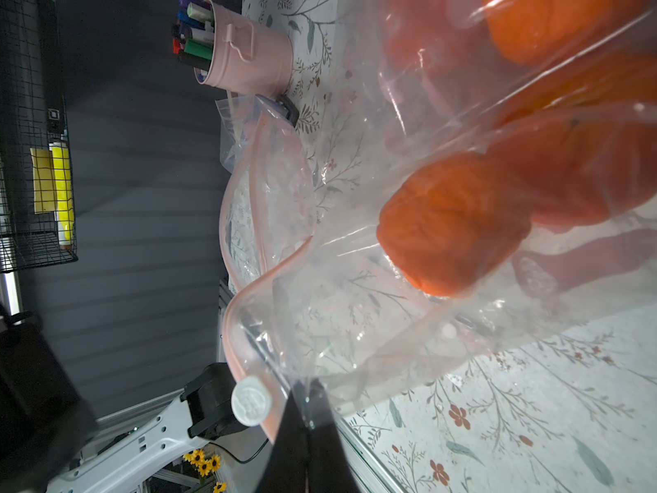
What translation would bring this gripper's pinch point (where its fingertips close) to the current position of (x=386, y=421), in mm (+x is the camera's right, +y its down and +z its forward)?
(69, 134, 223)

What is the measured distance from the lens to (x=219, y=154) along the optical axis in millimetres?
595

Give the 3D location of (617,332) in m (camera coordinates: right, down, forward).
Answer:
(0.174, 0.048, 0.179)

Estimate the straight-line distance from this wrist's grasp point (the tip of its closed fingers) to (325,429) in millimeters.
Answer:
25

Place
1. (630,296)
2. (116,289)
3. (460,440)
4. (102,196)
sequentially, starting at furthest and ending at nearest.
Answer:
(116,289)
(102,196)
(460,440)
(630,296)

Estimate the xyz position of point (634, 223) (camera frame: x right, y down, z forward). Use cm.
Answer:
(16.8, -1.2, 16.3)

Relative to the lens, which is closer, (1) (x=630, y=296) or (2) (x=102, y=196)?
(1) (x=630, y=296)

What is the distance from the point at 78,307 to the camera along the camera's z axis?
0.51 m

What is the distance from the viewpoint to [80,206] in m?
0.46

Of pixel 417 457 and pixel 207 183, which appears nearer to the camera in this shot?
pixel 417 457

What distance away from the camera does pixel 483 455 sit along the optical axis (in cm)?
24.3

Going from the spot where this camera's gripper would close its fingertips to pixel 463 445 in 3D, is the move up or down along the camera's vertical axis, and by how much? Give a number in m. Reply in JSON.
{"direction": "down", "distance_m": 0.115}

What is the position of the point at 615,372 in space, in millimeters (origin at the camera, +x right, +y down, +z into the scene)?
(174, 72, 181)

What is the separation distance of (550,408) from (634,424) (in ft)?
0.13

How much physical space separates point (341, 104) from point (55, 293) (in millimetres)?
591

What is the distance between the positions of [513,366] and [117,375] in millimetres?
749

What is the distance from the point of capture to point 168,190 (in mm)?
551

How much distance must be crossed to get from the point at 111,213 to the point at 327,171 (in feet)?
1.43

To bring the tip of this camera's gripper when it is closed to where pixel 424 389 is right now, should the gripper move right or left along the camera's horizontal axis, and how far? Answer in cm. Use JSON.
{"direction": "right", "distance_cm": 9.9}

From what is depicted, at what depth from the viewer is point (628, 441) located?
18.0 cm

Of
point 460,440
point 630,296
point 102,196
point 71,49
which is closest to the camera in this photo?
point 630,296

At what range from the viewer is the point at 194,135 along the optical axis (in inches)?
21.74

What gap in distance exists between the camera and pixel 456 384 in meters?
0.26

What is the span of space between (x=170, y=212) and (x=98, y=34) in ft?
0.97

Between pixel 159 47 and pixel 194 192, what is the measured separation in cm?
25.1

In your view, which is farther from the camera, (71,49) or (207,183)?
(207,183)

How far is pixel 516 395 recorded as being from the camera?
0.725 ft
